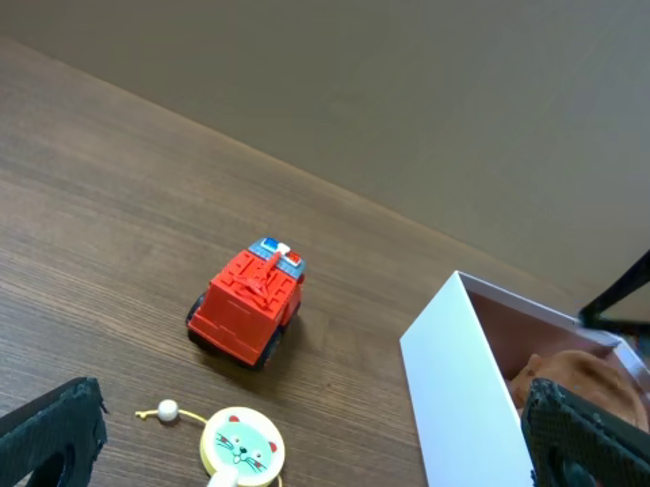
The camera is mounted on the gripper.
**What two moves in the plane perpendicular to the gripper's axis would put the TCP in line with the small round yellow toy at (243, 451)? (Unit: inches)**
Left: 1.6 inches, down: 5.7 inches

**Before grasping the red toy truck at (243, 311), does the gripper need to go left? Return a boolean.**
True

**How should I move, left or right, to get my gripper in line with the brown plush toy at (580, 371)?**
Right

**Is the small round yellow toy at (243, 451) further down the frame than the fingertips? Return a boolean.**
True

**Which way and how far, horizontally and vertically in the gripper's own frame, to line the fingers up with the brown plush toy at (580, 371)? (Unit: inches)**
Right: 8.5 inches, down: 6.9 inches

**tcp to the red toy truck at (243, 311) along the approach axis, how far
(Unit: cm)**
15.3 centimetres

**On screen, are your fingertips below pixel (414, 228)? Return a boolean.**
True

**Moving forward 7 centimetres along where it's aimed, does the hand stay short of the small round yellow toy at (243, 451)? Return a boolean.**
True

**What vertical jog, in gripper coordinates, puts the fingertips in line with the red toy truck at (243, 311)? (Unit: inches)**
Down: 3.3 inches

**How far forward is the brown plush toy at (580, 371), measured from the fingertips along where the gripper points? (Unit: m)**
0.202 metres

